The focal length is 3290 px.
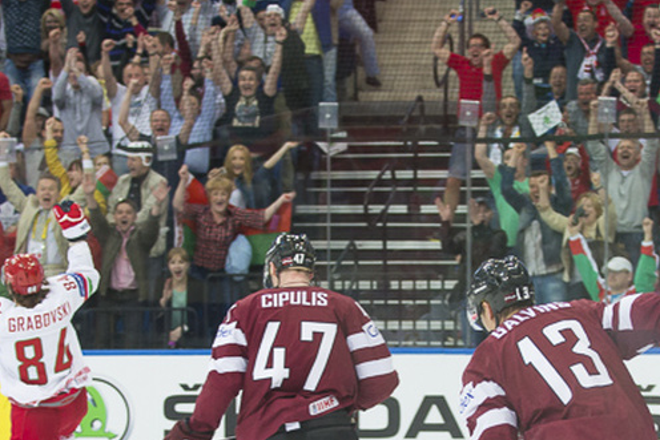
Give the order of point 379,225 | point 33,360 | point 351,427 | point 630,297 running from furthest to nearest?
point 379,225 > point 33,360 > point 351,427 > point 630,297

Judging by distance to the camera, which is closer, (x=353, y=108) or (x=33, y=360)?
(x=33, y=360)

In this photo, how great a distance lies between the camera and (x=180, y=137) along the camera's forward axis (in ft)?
63.6

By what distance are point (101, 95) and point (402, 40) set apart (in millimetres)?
2181

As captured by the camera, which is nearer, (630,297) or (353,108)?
(630,297)

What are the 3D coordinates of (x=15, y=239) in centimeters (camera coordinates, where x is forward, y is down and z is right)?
(1951, 12, -187)

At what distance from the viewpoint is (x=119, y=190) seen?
18.8m

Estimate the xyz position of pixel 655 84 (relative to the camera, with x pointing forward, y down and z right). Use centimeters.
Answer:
(1932, -79, 191)

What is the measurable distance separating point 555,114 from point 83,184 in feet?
9.03

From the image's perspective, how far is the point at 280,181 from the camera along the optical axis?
18.5m

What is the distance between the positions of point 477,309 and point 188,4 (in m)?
13.7

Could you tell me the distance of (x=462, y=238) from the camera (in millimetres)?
17867

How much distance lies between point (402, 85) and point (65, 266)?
247cm

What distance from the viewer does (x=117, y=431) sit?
18.7 meters

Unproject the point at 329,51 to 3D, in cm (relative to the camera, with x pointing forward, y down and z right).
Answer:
(2100, -108, 0)

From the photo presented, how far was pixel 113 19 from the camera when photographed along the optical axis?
71.8 feet

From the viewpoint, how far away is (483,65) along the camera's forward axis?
20.3 metres

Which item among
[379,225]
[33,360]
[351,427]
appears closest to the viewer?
[351,427]

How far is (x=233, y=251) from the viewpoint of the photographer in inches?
725

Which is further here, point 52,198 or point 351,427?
point 52,198

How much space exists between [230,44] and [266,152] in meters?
2.02

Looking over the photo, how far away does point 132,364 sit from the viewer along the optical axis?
1881 centimetres

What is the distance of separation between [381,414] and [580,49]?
2897 millimetres
